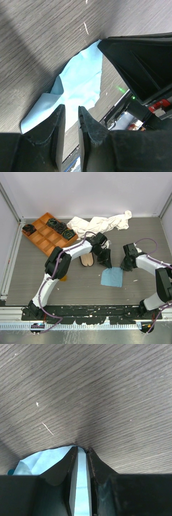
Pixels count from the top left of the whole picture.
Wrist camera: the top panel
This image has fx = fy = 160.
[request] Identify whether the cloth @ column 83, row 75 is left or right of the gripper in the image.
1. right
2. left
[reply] 1.
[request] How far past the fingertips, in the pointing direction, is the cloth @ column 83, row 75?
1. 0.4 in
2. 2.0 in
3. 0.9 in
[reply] 2.
